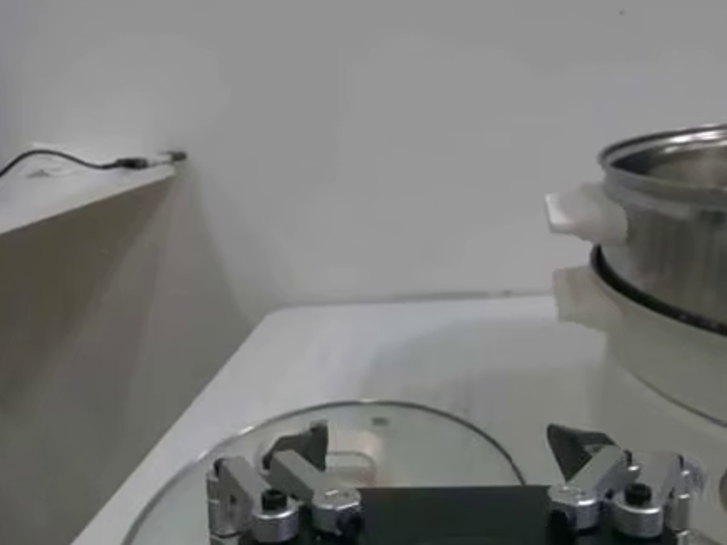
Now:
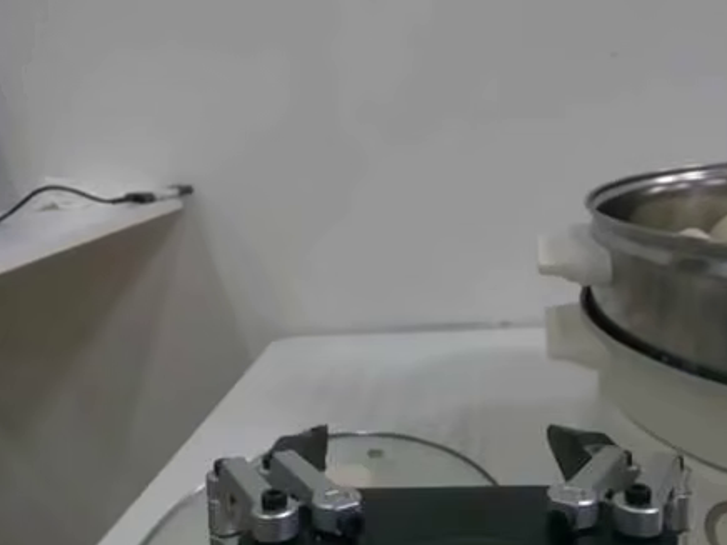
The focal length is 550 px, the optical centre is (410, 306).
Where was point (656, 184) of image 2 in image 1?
[671, 143]
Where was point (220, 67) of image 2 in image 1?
[212, 26]
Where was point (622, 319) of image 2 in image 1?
[636, 277]
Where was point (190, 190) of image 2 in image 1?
[183, 157]
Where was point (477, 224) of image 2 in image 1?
[478, 190]
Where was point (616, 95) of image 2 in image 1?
[622, 55]
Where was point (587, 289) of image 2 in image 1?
[598, 250]
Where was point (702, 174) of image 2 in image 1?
[719, 133]
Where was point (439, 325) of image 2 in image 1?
[439, 295]
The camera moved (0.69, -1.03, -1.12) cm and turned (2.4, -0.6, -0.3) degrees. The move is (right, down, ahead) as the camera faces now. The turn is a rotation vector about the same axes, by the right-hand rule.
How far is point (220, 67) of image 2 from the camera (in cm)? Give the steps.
Match in image 1: (212, 26)
Lens distortion: small
With the camera's turn undone = (212, 26) rotated by (-2.4, 0.6, 0.3) degrees = (224, 54)
Disparity in y = 54 - 67 = -13 px
Pixels from centre = 54 - 306 = -252 px
Depth = (focal length * move down - pixels from centre * move ahead) / disparity = (550 * (-1.03) - (-252) * (-1.12)) / (-13) = (-566.5 - 282.24) / (-13) = -848.74 / (-13) = 65.3 cm
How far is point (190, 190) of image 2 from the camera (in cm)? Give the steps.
Match in image 1: (183, 157)
Lens distortion: small
With the camera's turn undone = (183, 157) rotated by (-2.4, 0.6, 0.3) degrees = (193, 181)
Disparity in y = 181 - 190 = -9 px, too small to triangulate
Estimated depth ≈ 70.7 cm
